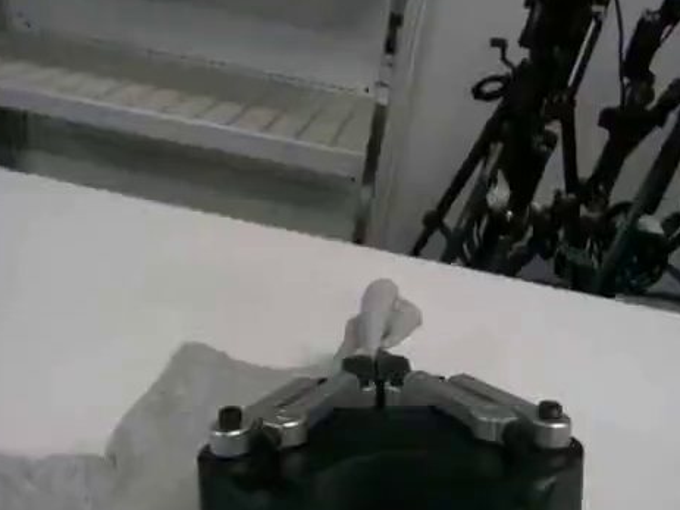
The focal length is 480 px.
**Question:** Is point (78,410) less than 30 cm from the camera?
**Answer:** yep

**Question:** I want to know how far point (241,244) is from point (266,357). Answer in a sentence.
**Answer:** A string stretched from point (241,244) to point (266,357) would measure 12.8 cm.

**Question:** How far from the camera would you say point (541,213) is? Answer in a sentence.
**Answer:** Measured from the camera, point (541,213) is 82.0 cm away.

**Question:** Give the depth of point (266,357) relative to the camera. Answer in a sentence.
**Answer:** Point (266,357) has a depth from the camera of 27.7 cm.

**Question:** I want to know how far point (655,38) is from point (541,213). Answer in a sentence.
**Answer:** The segment joining point (655,38) and point (541,213) has a length of 30.9 cm.

